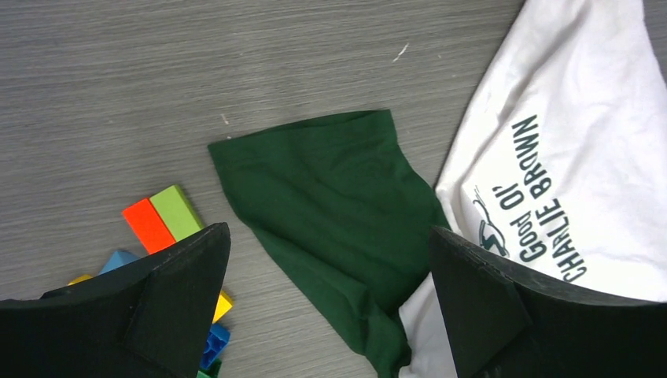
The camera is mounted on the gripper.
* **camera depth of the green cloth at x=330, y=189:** 0.333 m.
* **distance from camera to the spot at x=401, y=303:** 0.352 m.
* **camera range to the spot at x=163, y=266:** 0.095 m.
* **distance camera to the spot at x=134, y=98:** 0.308 m.
